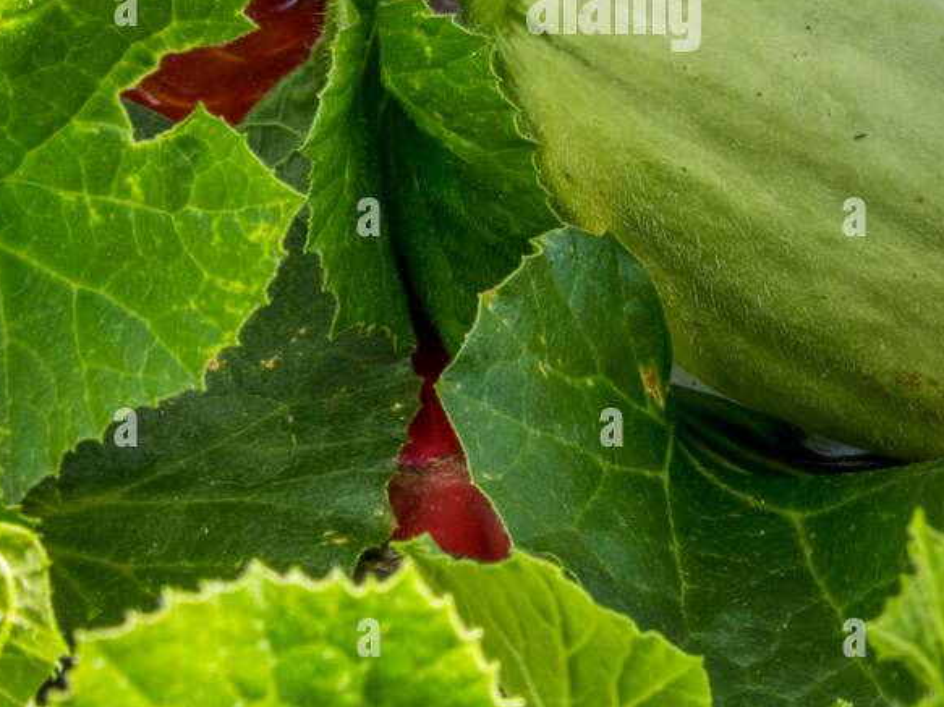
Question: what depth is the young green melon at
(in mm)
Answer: 488 millimeters.

